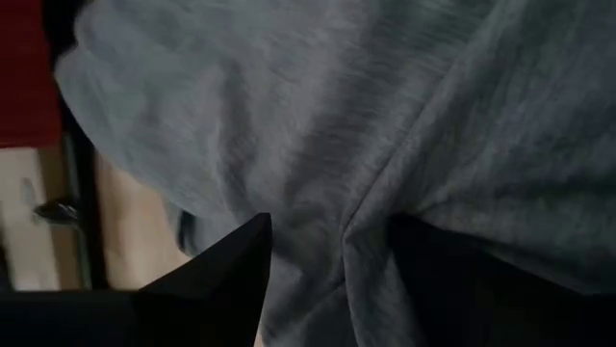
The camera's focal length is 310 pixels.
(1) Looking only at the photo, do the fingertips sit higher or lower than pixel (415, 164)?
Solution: Lower
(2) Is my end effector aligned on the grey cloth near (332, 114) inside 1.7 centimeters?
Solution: No
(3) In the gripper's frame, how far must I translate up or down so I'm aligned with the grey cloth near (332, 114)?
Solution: Up: 4.0 centimeters
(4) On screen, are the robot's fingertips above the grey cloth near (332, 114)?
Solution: No
